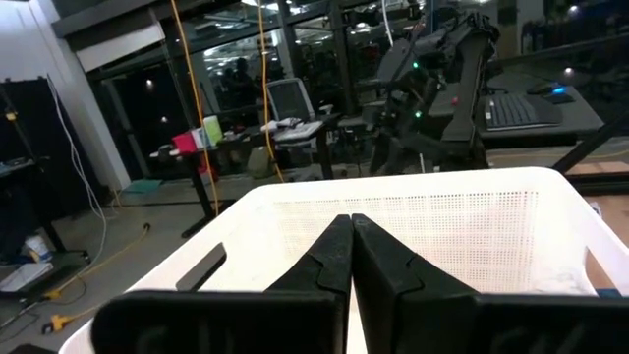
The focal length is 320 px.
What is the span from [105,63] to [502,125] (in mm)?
4297

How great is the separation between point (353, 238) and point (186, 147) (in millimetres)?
2467

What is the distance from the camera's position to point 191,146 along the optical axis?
7.677ft

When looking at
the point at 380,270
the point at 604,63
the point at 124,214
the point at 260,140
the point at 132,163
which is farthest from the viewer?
the point at 132,163

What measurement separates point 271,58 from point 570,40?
114.36 inches

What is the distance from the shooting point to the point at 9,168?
2.21 meters

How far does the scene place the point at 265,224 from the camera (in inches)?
18.26

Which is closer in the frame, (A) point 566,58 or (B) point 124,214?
(A) point 566,58

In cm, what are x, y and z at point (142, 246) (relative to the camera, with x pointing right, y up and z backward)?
(-147.2, -55.9, -266.3)

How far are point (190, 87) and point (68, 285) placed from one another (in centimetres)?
231.6

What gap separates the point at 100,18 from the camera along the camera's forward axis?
3443mm

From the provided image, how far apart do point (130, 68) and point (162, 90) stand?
45.4 centimetres

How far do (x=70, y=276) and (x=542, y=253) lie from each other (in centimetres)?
305.8

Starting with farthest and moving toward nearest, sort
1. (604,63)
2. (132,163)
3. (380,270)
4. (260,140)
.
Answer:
(132,163) → (604,63) → (260,140) → (380,270)

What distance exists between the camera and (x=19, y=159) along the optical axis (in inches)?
89.23

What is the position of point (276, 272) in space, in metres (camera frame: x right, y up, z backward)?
(-0.061, -0.138, -0.474)

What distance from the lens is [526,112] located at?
39.30 inches

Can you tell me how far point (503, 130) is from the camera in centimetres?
89.7

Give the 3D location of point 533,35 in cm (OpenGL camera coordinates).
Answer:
(205.3, 137.2, -298.9)

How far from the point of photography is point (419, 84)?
541mm

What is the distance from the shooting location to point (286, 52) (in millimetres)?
3442

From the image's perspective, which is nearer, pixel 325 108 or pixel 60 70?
pixel 325 108

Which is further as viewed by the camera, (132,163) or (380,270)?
(132,163)
